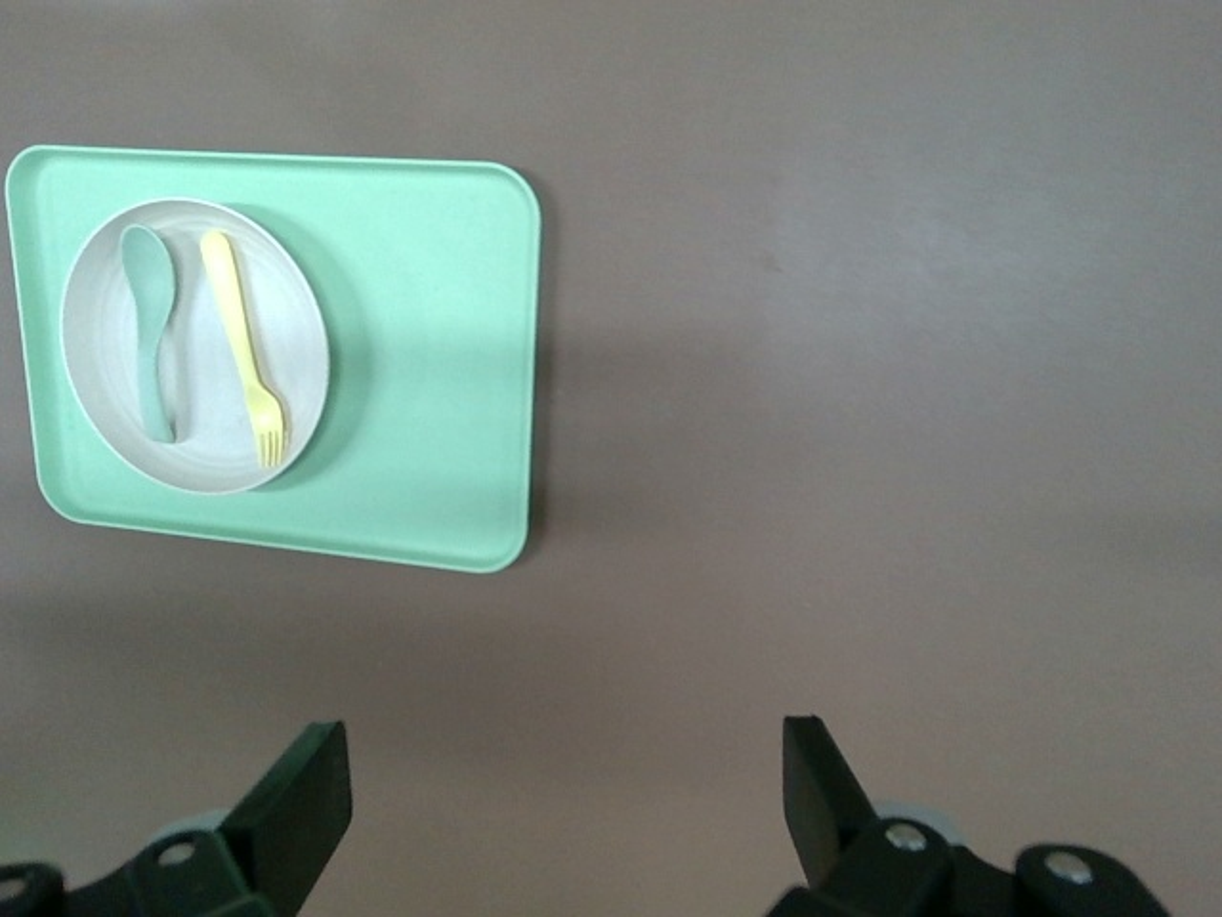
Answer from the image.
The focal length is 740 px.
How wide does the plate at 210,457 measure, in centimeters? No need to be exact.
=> Looks like 19 cm.
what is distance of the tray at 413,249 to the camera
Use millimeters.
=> About 477 mm from the camera.
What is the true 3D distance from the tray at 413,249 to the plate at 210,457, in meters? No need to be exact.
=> Estimated: 0.21 m.
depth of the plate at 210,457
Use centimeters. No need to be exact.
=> Its depth is about 53 cm.
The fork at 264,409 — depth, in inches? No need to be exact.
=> Maybe 20 in.
